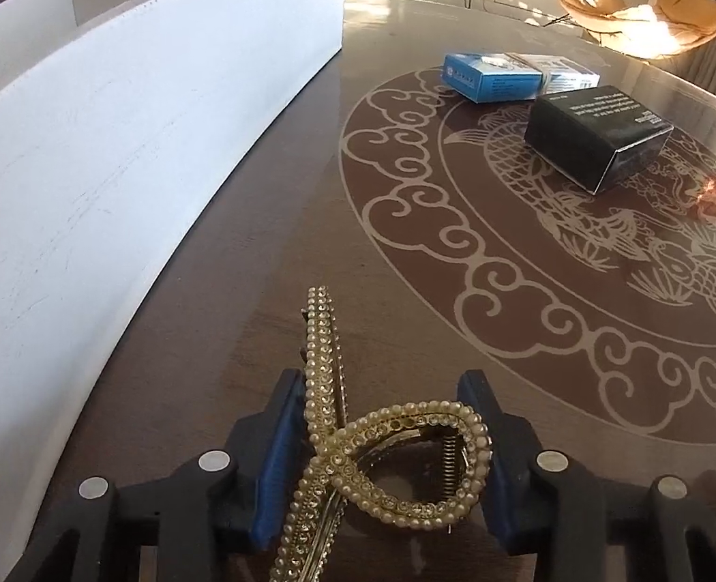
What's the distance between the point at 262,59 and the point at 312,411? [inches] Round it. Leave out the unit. 7
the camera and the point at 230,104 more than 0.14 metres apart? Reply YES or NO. YES.
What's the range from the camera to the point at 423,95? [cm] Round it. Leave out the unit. 26
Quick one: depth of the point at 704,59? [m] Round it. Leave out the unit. 1.59
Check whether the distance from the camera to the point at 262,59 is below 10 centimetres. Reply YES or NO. NO.
